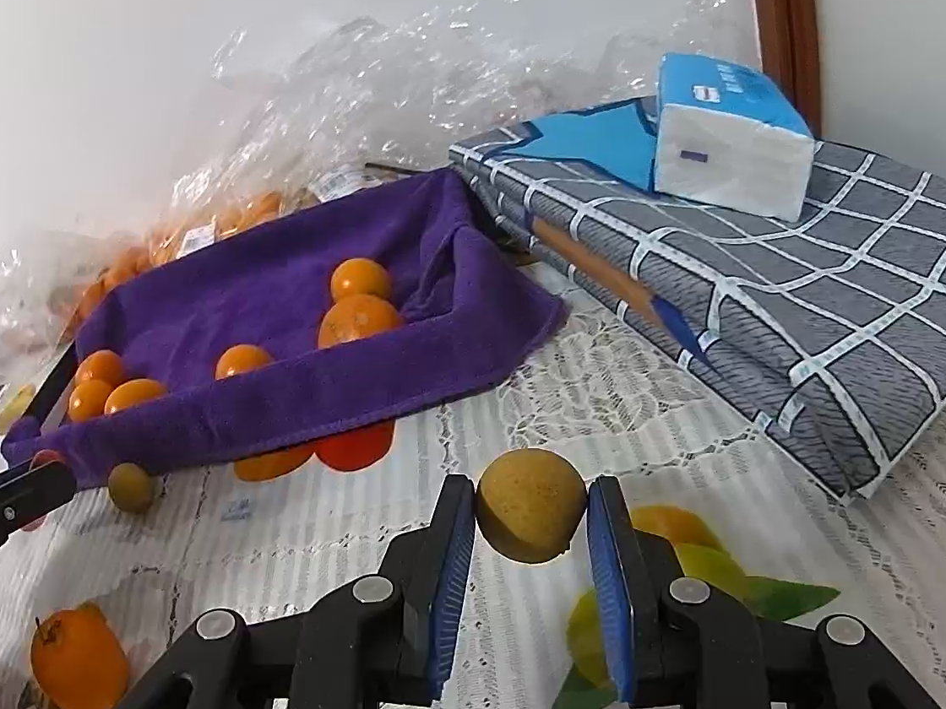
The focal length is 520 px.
Tell me the width of the dull yellow-green round fruit at (532, 495) in the real world. Answer in centimeters. 2.5 cm.
How far off is the dull yellow-green round fruit at (532, 495) from whoever took this picture? Answer in centimeters. 11.3 cm.
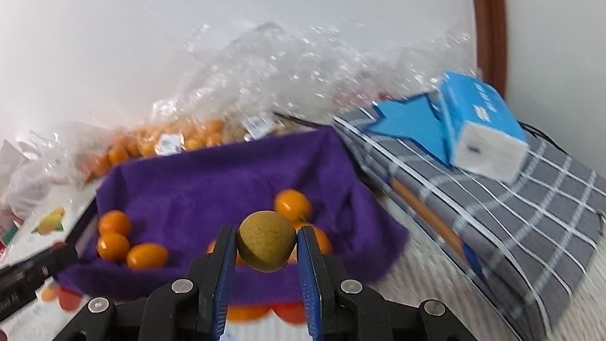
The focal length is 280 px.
How far off is the dull yellow-green round fruit from whoever took this picture? Answer in centimeters. 11.0 cm.
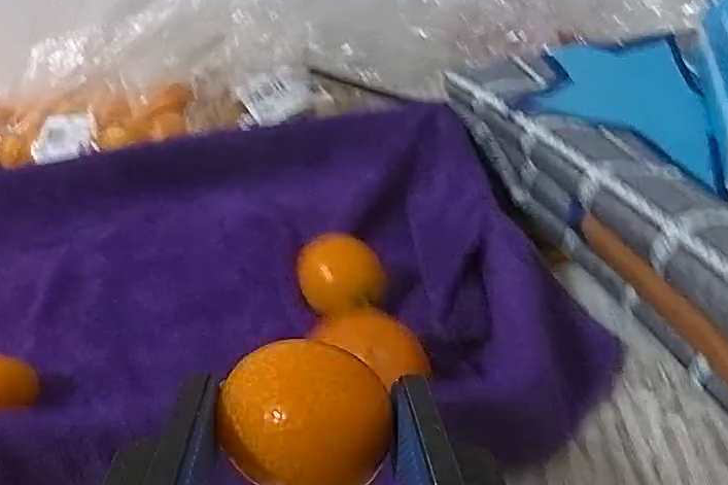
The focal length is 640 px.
How far off is the orange at (301, 410) from whoever took this picture? Answer in centimeters. 10.4 cm.
